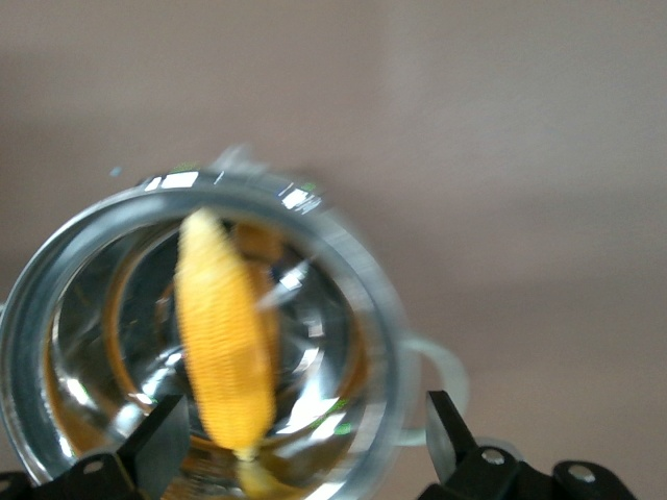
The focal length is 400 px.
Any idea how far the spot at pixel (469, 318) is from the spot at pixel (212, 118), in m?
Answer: 0.277m
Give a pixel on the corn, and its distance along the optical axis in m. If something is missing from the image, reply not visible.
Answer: (224, 338), 0.229m
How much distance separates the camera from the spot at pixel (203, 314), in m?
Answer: 0.226m
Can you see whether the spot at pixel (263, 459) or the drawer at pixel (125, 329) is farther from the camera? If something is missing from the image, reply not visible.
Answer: not visible
